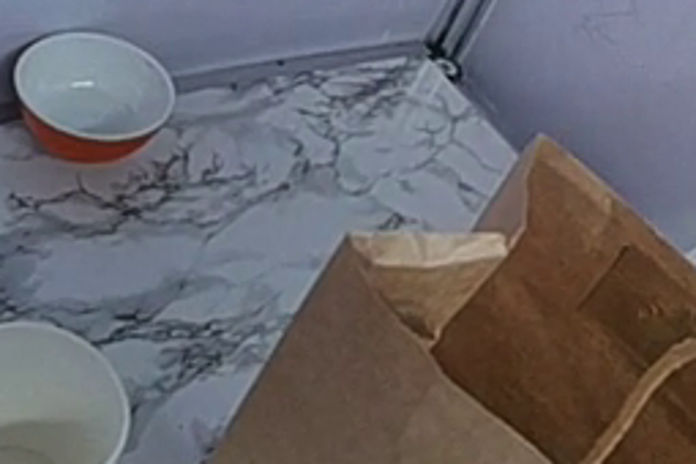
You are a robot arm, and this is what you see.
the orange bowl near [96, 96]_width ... 0.112 meters
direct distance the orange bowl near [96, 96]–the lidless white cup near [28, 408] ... 0.315 meters
